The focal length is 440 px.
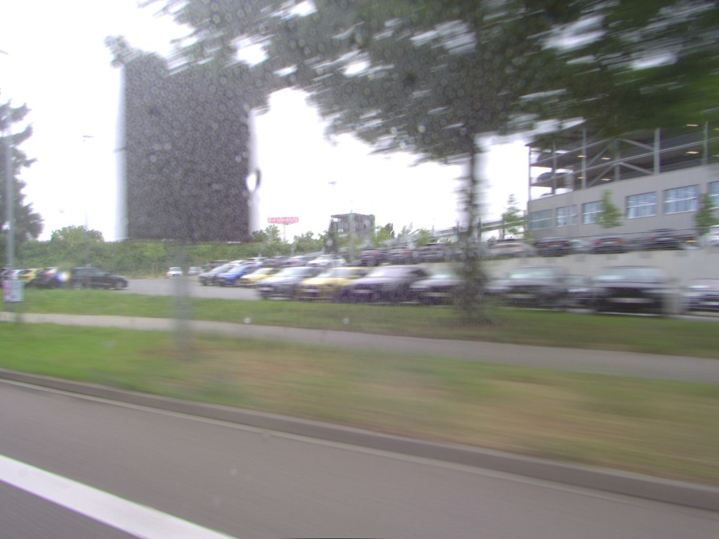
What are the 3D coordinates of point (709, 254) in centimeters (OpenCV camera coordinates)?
(1720, -72, 2293)

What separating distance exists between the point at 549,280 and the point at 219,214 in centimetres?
940

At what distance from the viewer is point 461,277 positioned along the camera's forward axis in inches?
408

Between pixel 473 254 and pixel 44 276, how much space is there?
92.0 ft

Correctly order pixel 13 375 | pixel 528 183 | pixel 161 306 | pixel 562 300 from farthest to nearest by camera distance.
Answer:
pixel 528 183
pixel 161 306
pixel 562 300
pixel 13 375

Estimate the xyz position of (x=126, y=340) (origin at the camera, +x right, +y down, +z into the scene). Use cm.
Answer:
(-489, 143, 892)

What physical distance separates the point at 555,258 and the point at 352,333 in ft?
66.1

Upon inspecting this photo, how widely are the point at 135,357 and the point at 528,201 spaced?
81459 mm

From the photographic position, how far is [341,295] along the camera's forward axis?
16.8m

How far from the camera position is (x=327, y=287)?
16.4 meters

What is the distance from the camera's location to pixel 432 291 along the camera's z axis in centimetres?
1421

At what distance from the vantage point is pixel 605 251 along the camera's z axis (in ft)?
85.8

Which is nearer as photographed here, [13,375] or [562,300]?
[13,375]

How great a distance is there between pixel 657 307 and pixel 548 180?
71.7 m

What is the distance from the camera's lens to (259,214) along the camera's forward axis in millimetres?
8202

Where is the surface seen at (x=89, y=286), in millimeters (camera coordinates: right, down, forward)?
(-15109, 926, 23728)

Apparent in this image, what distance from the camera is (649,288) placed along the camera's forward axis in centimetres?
1123

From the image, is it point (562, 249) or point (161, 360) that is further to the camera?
point (562, 249)

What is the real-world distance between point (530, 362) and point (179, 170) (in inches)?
251

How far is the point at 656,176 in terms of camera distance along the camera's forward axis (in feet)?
198

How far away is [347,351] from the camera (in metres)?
7.72

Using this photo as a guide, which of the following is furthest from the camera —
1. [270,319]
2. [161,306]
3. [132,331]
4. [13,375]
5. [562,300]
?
[161,306]

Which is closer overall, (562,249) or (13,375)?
(13,375)
